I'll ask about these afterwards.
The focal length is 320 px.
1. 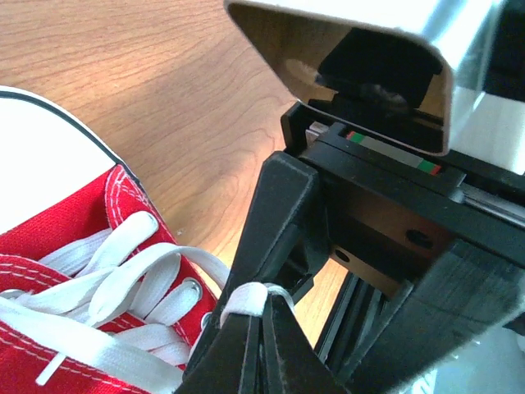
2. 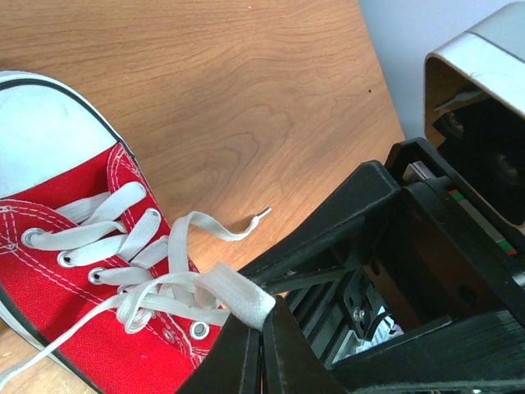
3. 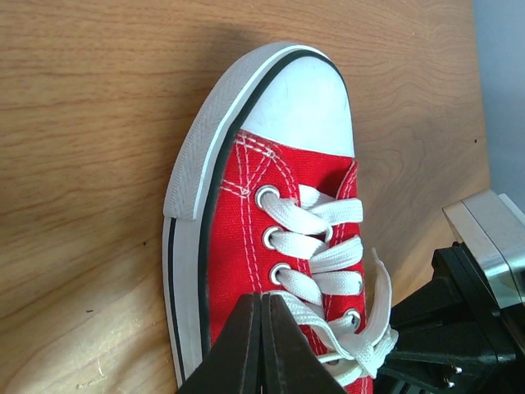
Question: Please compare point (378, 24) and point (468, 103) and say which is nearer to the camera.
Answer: Point (378, 24).

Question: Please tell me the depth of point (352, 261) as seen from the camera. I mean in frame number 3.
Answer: Around 13.4cm.

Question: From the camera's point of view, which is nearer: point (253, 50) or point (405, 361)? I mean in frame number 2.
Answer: Point (405, 361).

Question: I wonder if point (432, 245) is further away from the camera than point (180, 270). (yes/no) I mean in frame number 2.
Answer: No.

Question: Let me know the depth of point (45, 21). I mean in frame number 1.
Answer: Around 16.6cm.

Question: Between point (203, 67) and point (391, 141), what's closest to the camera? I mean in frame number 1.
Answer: Point (391, 141).

